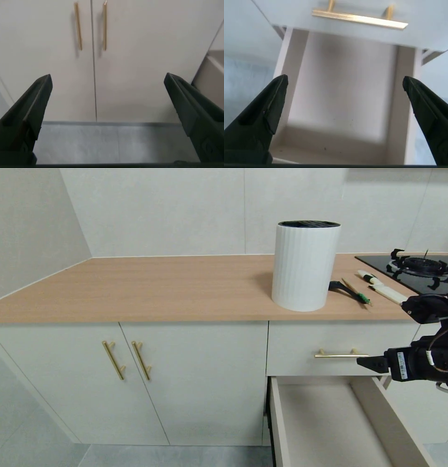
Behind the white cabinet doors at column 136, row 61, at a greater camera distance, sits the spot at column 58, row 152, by 8.3 inches.
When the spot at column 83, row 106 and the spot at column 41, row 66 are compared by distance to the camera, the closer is the spot at column 41, row 66.
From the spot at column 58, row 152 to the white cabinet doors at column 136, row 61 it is 24.4 inches.
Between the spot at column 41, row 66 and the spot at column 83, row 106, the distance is 10.7 inches.
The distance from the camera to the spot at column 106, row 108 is 29.0 inches.
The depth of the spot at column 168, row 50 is 21.7 inches.
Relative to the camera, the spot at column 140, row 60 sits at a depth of 22.4 inches.
